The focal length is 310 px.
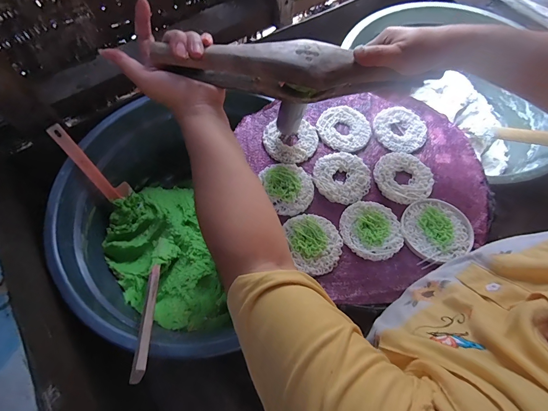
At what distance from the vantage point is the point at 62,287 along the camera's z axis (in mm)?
373

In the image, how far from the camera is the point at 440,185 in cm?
43.1

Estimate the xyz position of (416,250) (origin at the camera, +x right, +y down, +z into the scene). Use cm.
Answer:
(18.0, 5.7, 38.7)

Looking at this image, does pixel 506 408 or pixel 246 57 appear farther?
pixel 246 57

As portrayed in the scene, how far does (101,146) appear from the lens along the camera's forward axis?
1.721 feet

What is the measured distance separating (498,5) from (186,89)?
67.4cm

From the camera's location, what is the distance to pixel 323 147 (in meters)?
0.461

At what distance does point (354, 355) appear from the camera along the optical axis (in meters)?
0.181

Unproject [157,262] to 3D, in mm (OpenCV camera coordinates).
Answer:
(-175, 86, 458)

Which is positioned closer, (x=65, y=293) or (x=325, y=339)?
(x=325, y=339)

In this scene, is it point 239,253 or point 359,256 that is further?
point 359,256

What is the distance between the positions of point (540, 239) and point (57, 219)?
56.9cm

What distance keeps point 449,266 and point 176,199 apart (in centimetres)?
44.5

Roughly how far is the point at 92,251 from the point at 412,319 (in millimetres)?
447

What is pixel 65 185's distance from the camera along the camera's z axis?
1.456 ft

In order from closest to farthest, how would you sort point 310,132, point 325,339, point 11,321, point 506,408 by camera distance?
point 506,408 → point 325,339 → point 11,321 → point 310,132

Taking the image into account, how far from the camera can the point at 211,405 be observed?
463mm

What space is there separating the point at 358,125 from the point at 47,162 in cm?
52.1

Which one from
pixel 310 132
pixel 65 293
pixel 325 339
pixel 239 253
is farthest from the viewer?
pixel 310 132

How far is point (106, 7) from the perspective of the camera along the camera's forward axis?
558 mm

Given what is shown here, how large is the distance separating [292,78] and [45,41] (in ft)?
1.647

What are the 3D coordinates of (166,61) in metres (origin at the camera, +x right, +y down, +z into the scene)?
(-0.110, -0.148, 0.315)

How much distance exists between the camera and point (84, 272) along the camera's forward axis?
1.379 feet
